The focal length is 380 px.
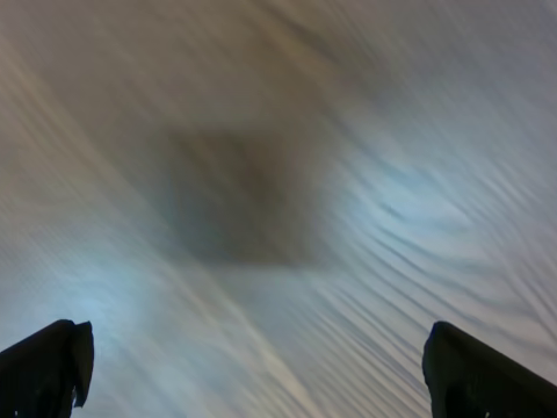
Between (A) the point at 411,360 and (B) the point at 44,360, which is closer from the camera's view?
(B) the point at 44,360

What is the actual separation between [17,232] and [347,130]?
0.642 feet

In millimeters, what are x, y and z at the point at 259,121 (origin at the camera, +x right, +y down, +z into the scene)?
(-10, -46, 198)

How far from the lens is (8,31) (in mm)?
187

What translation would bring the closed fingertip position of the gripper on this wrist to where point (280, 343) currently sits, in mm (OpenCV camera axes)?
(10, 44, 126)

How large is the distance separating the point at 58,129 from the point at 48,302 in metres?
0.103

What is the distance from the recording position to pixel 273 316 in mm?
217

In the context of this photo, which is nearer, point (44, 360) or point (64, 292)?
point (44, 360)

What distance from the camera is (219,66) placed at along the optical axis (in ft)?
0.631

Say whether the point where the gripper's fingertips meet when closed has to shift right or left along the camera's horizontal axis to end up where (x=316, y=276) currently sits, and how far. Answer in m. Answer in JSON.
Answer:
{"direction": "right", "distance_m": 0.030}

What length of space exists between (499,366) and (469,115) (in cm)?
15.7

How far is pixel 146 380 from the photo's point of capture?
224 millimetres

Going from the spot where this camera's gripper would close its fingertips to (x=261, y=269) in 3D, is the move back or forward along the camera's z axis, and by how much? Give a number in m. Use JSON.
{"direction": "forward", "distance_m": 0.118}

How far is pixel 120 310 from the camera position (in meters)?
0.216

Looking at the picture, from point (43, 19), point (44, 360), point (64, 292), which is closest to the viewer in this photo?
point (44, 360)

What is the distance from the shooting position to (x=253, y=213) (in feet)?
0.678

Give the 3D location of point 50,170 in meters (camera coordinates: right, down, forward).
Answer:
(-0.128, -0.022, 0.200)

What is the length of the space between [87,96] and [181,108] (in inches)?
2.04

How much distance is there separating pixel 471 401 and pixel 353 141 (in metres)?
0.141

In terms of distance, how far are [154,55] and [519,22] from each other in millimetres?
180

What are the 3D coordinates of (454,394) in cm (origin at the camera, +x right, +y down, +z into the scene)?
(3.8, 4.0, 8.5)

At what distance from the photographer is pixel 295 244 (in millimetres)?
210

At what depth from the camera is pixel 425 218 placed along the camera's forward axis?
20.8 centimetres

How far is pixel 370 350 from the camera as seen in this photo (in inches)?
8.73

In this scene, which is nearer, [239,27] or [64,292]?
[239,27]

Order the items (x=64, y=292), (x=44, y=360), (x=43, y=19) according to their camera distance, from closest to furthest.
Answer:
(x=44, y=360)
(x=43, y=19)
(x=64, y=292)

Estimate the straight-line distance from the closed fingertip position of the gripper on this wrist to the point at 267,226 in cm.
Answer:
11.6
